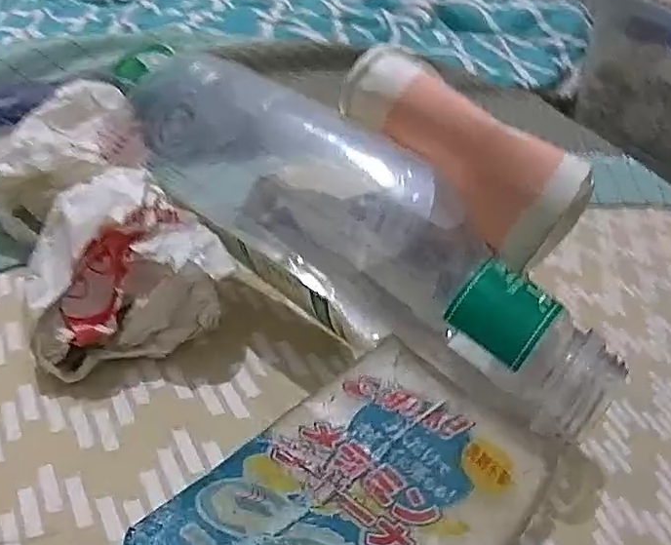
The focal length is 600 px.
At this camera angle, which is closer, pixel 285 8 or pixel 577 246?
pixel 577 246

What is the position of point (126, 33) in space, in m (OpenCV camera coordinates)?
(-0.193, -0.247, 0.540)

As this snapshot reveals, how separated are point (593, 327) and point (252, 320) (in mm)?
165

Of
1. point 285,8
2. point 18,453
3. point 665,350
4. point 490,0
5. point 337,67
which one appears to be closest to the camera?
point 18,453

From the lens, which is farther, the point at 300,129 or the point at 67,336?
the point at 300,129

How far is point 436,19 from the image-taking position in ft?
3.29

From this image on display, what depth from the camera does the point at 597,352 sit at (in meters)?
0.17

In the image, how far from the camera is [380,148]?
19.9 centimetres

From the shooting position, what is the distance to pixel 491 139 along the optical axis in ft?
0.64

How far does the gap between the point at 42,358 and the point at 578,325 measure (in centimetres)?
23.1

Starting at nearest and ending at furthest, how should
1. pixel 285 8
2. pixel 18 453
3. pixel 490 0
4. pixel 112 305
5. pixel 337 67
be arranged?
pixel 18 453 → pixel 112 305 → pixel 337 67 → pixel 285 8 → pixel 490 0

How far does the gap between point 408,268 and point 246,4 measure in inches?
30.14

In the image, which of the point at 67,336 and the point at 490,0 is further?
the point at 490,0

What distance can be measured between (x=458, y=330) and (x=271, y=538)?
0.09 metres

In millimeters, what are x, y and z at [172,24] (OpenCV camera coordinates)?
(-173, -294, 636)

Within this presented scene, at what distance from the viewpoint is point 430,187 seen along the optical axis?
192 mm

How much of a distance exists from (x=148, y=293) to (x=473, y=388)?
0.332 feet

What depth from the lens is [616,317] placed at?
28.6 cm

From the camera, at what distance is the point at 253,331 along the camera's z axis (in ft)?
0.71

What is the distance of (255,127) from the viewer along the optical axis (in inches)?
8.18

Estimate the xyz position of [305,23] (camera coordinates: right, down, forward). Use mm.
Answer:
(-28, -331, 745)

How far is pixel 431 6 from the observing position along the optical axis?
1016mm

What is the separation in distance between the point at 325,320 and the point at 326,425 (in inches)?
2.21
